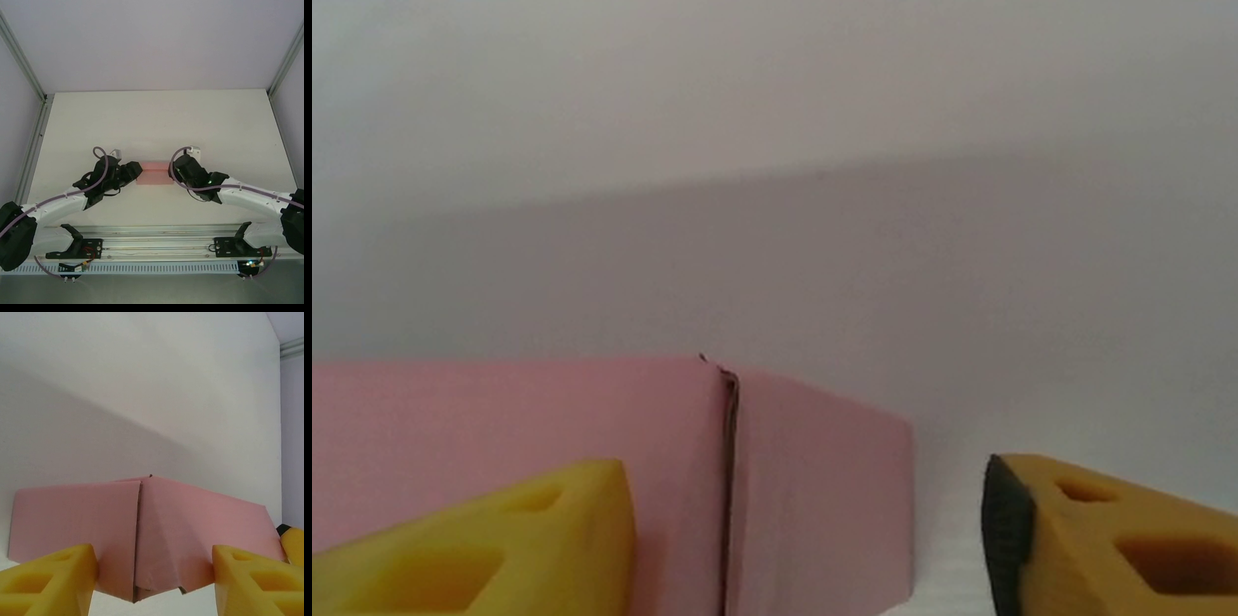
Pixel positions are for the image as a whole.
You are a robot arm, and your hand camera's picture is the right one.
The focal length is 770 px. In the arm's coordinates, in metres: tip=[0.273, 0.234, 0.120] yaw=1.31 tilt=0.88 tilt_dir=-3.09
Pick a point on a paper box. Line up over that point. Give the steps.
Paper box: pixel (804, 506)
Going straight down, the gripper lands at: (962, 502)
Offset right in the picture ≈ -0.012 m
Offset up in the picture ≈ 0.000 m
Picture right, in the arm's axes = (cos(yaw), sin(yaw)) = (cos(1.31), sin(1.31)) = (0.258, 0.966)
Picture up, in the arm's axes = (-sin(yaw), cos(yaw)) = (-0.966, 0.258)
Move = offset right * picture right + offset up * picture up = -0.012 * (0.258, 0.966) + 0.000 * (-0.966, 0.258) = (-0.003, -0.012) m
Target = tip + move = (0.273, 0.234) + (-0.003, -0.012) = (0.270, 0.222) m
Length of the move = sqrt((-0.003)^2 + (-0.012)^2) = 0.012 m
Lined up to begin with (within 0.02 m)? 0.012 < 0.02, so yes
